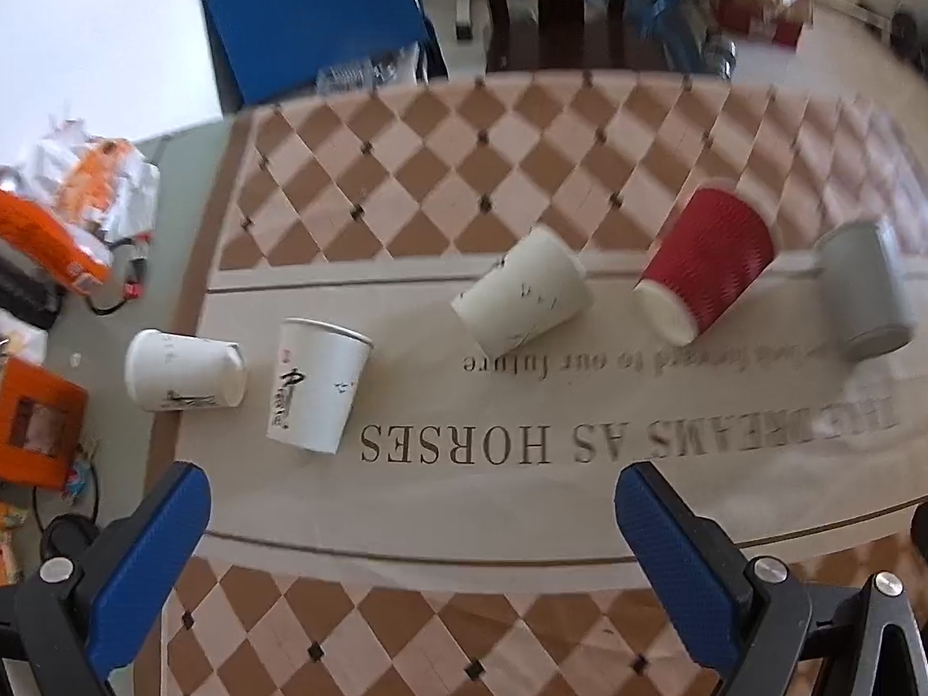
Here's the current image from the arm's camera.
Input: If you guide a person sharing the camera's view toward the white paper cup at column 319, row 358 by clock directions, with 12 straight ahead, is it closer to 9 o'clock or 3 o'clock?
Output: 9 o'clock
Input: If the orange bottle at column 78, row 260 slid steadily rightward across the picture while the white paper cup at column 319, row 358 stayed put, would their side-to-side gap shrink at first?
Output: Yes
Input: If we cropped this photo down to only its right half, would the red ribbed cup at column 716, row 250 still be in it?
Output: Yes
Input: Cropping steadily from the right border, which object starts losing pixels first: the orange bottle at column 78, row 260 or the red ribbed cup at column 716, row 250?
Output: The red ribbed cup
